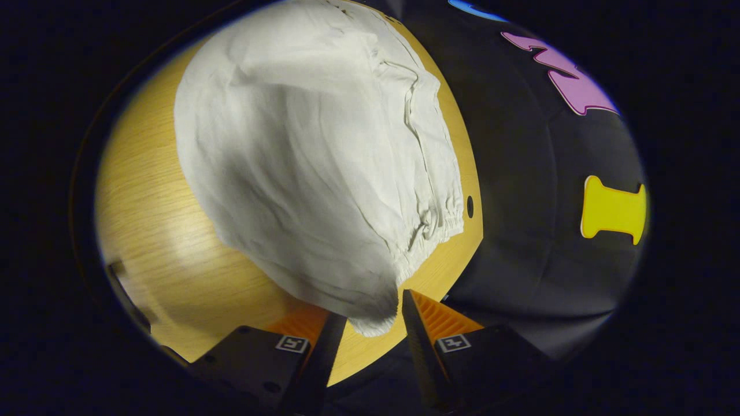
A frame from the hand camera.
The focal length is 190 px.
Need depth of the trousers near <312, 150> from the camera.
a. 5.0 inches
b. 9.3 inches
a. 5.0 inches
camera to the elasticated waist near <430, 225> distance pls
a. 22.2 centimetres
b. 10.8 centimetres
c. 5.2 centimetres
a. 22.2 centimetres
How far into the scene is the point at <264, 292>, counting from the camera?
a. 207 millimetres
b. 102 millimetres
b. 102 millimetres
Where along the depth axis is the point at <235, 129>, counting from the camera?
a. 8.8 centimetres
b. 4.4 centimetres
a. 8.8 centimetres
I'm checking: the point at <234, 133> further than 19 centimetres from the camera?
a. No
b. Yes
a. No
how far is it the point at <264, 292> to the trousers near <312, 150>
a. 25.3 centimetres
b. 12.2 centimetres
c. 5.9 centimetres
b. 12.2 centimetres
